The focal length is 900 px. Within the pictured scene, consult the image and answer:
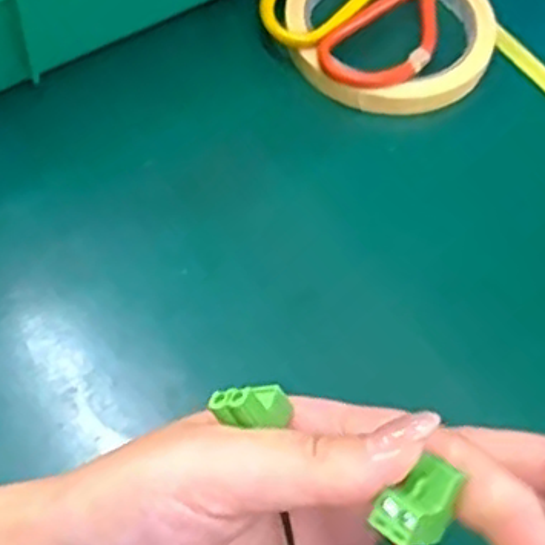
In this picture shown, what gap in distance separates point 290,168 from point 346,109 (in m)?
0.040

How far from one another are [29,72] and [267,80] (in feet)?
0.341

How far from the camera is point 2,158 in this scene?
36.7 cm

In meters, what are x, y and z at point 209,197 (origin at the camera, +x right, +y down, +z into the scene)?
(-0.026, -0.031, 0.371)

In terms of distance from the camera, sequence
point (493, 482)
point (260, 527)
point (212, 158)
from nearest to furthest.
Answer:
point (493, 482)
point (260, 527)
point (212, 158)

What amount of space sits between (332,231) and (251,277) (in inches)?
1.62

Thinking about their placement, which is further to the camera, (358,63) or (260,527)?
(358,63)

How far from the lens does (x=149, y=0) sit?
398 mm

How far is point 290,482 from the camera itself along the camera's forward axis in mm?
193

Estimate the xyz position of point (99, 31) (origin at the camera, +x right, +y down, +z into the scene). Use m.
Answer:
(-0.076, -0.106, 0.395)

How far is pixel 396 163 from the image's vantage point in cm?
39.0

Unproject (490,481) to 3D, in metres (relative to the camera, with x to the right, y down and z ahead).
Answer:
(0.046, 0.044, 0.190)

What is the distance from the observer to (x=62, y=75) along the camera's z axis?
1.285ft

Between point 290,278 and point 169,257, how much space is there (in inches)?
1.92

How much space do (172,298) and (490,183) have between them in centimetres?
14.7

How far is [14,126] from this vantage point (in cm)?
37.4

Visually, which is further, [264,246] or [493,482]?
[264,246]

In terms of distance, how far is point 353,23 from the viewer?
1.327 ft

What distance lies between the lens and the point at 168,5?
0.408 m

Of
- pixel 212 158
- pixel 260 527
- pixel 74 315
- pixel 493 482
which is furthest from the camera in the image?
pixel 212 158

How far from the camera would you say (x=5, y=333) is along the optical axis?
1.103ft

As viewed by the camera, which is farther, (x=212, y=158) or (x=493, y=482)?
(x=212, y=158)

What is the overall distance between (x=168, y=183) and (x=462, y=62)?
14.2 cm
